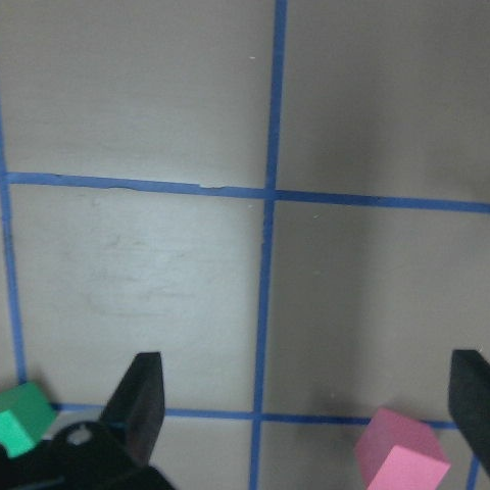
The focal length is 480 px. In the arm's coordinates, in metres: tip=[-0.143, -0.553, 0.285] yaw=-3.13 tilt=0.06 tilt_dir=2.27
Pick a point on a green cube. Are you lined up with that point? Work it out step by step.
Green cube: pixel (14, 419)
Going straight down, the gripper lands at: (279, 207)
Error right in the image ≈ -0.249 m
Error up in the image ≈ -0.186 m
Image right, in the arm's axes = (cos(yaw), sin(yaw)) = (cos(-3.13), sin(-3.13)) = (-1.000, -0.012)
Image up, in the arm's axes = (-sin(yaw), cos(yaw)) = (0.012, -1.000)
Move = error right · image right + error up · image up = -0.249 · (-1.000, -0.012) + (-0.186) · (0.012, -1.000) = (0.247, 0.189) m
Target = tip + move = (-0.143, -0.553) + (0.247, 0.189) = (0.104, -0.364) m
Distance to move = √(0.247² + 0.189²) = 0.311 m
Lined up (within 0.02 m)? 0.311 ≥ 0.02, so no
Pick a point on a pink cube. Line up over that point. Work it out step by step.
Pink cube: pixel (400, 456)
Going straight down, the gripper lands at: (279, 207)
Error right in the image ≈ 0.109 m
Error up in the image ≈ -0.229 m
Image right, in the arm's axes = (cos(yaw), sin(yaw)) = (cos(-3.13), sin(-3.13)) = (-1.000, -0.012)
Image up, in the arm's axes = (-sin(yaw), cos(yaw)) = (0.012, -1.000)
Move = error right · image right + error up · image up = 0.109 · (-1.000, -0.012) + (-0.229) · (0.012, -1.000) = (-0.112, 0.228) m
Target = tip + move = (-0.143, -0.553) + (-0.112, 0.228) = (-0.255, -0.325) m
Distance to move = √((-0.112)² + 0.228²) = 0.254 m
Lined up before the move (within 0.02 m)? 0.254 ≥ 0.02, so no
